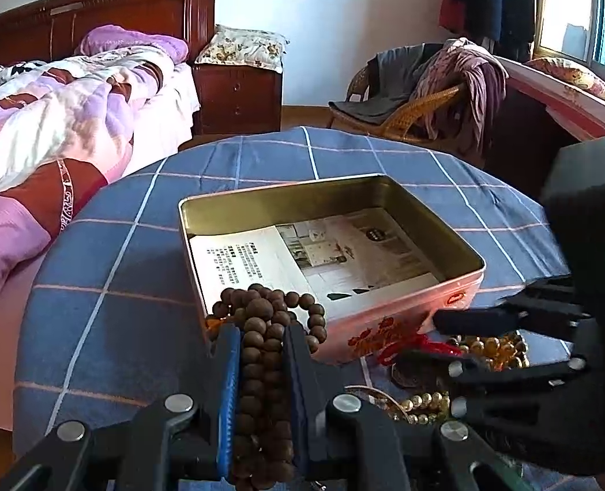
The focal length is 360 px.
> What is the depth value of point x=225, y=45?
70.8 inches.
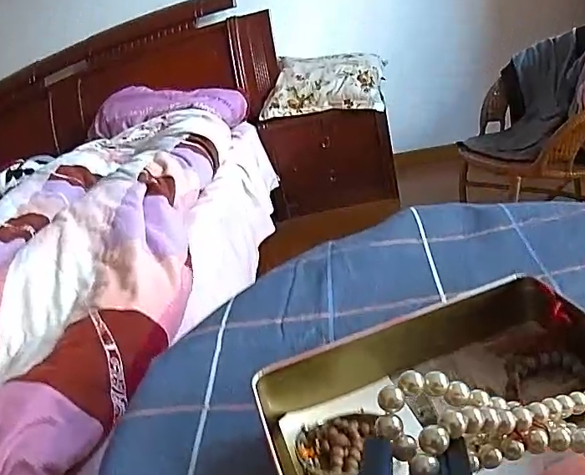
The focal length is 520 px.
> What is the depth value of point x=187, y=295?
33.6 inches.
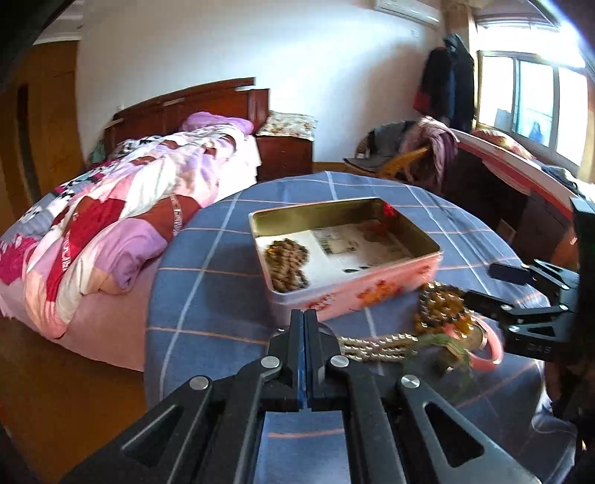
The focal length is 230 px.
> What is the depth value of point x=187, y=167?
28.2 inches.
